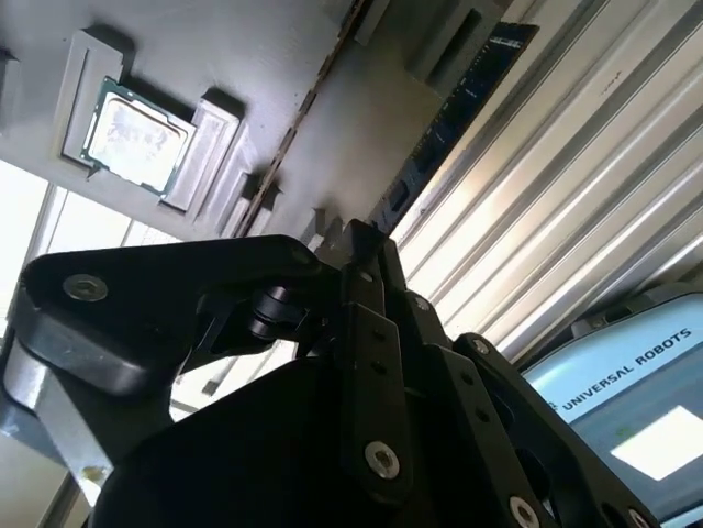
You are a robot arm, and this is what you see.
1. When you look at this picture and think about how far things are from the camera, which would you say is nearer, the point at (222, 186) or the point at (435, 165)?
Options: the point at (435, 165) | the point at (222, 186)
the point at (435, 165)
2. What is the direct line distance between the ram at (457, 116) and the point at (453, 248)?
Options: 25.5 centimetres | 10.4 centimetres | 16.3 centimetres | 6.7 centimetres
10.4 centimetres
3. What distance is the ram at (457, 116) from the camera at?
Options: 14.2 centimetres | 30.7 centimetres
14.2 centimetres
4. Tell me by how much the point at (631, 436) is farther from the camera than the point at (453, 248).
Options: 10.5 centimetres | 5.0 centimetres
5.0 centimetres
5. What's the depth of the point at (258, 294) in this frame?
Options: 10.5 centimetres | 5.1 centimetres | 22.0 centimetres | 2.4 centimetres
10.5 centimetres
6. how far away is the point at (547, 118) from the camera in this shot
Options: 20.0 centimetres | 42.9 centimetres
20.0 centimetres
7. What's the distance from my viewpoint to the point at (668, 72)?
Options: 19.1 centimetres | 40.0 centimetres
19.1 centimetres
